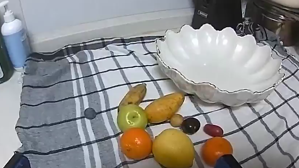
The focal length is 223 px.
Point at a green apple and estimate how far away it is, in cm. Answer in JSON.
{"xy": [132, 118], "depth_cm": 34.2}
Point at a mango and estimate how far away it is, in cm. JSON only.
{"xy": [165, 107], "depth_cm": 35.7}
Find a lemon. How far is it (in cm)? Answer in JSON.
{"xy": [173, 149], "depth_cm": 28.2}
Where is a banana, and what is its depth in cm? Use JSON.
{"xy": [133, 95], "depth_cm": 40.7}
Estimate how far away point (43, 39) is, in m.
0.585
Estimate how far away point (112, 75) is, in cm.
50.4
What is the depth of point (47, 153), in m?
0.339
